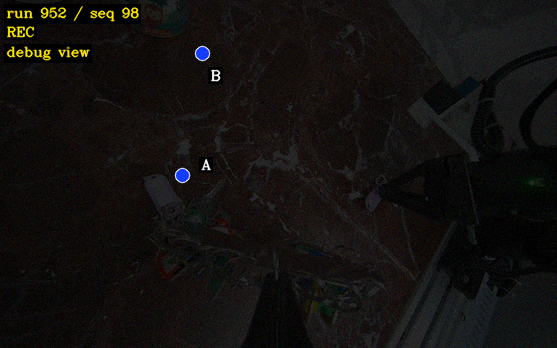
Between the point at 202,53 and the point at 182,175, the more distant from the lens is the point at 202,53.
